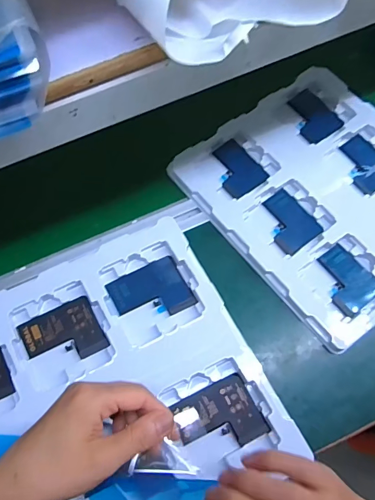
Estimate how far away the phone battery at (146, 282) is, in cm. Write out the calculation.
Edge pixels: (116, 310), (183, 278)
Real size ≈ 7.7 cm
Apparent size = √((183 − 116)² + (310 − 278)²) = 74 px
Focal length ≈ 380 px
Distance from the camera = focal length × real size / apparent size = 380 × 7.7 / 74 = 39.5 cm
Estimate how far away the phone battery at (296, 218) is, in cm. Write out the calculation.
Edge pixels: (268, 198), (307, 244)
Real size ≈ 7.8 cm
Apparent size = √((307 − 268)² + (244 − 198)²) = 60 px
Distance from the camera = focal length × real size / apparent size = 380 × 7.8 / 60 = 49.4 cm
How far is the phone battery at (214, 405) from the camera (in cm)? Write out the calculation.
Edge pixels: (180, 438), (254, 401)
Real size ≈ 7.8 cm
Apparent size = √((254 − 180)² + (438 − 401)²) = 83 px
Distance from the camera = focal length × real size / apparent size = 380 × 7.8 / 83 = 35.7 cm
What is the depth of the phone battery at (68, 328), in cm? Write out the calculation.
Edge pixels: (27, 353), (97, 320)
Real size ≈ 7.9 cm
Apparent size = √((97 − 27)² + (353 − 320)²) = 77 px
Distance from the camera = focal length × real size / apparent size = 380 × 7.9 / 77 = 39.0 cm
